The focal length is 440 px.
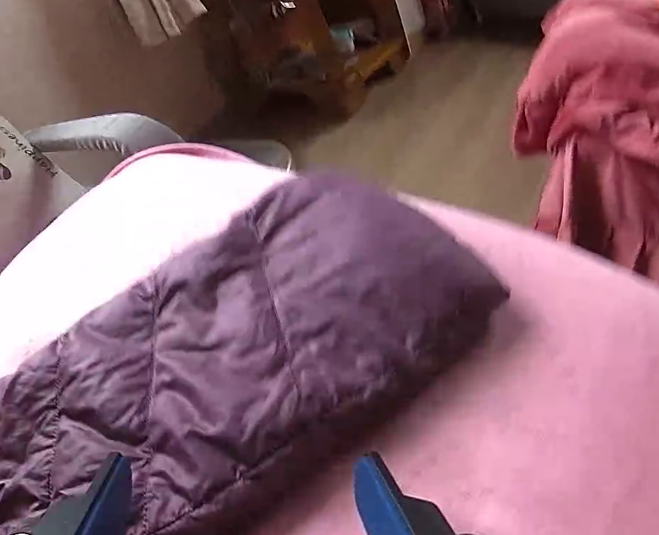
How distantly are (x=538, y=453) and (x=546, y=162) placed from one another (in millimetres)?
1194

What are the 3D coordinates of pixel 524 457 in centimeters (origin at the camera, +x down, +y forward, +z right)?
(6.1, 13.3, 7.2)

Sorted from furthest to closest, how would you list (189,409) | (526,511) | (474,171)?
(474,171)
(189,409)
(526,511)

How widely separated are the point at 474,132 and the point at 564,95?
82.2 cm

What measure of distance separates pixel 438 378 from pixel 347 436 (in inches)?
1.71

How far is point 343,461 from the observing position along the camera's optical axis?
0.148 metres

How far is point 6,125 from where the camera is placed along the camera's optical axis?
2.312ft

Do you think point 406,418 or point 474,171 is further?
point 474,171

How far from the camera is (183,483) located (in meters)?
0.133

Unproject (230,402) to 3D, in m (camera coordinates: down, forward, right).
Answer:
(0.049, 0.151, -0.036)

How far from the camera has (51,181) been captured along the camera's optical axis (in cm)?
76.8

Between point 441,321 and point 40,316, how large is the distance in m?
0.240

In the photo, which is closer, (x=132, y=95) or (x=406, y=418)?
(x=406, y=418)

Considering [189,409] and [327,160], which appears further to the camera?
[327,160]

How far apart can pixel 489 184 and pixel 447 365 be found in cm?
104.5

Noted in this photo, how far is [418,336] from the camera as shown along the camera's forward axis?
161 mm

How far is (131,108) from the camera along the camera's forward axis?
1257 millimetres

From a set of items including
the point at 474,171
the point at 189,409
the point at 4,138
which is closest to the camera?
the point at 189,409

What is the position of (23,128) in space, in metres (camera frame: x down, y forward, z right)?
(-0.441, 0.973, -0.817)

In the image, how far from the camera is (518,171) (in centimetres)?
111.7

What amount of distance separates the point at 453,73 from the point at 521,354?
5.533ft

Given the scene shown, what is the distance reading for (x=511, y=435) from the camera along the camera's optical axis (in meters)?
0.140

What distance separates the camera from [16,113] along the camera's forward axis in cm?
94.6
